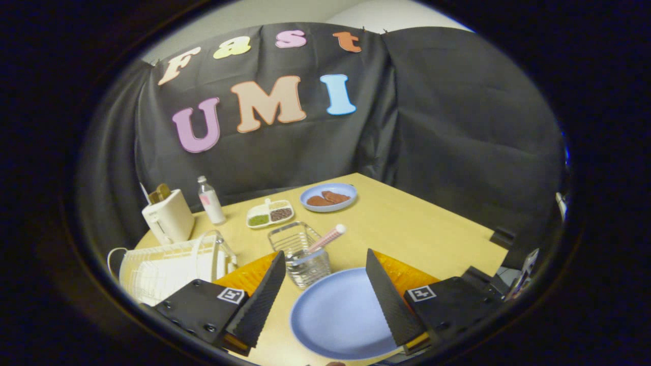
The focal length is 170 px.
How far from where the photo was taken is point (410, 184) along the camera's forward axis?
1.044m

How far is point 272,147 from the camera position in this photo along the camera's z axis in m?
0.840

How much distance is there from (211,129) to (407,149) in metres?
1.196

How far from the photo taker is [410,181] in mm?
1043

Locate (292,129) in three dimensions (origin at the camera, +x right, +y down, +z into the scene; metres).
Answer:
(-0.194, -0.378, 0.839)

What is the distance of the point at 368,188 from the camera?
26.91 inches

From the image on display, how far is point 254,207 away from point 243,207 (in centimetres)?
7.1

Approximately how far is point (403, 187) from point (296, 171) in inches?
29.81

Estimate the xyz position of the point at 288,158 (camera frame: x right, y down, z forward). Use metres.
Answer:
(-0.221, -0.203, 0.892)

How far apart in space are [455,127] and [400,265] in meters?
0.899

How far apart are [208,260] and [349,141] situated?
37.09 inches

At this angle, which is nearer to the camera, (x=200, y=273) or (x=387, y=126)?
(x=200, y=273)

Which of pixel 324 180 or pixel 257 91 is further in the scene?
pixel 324 180

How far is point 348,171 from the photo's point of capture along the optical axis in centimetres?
100.7

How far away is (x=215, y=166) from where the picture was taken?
75.0 centimetres

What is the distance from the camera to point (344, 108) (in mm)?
886

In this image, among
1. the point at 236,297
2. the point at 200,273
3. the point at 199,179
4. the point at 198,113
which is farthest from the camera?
the point at 198,113

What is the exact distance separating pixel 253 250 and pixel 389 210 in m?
0.434

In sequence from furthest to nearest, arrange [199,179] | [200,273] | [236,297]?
[199,179], [200,273], [236,297]

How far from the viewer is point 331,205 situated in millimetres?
569

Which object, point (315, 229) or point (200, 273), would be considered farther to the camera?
point (315, 229)

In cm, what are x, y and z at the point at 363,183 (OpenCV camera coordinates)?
(16.1, -3.6, 74.1)

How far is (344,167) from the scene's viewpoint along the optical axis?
38.89 inches
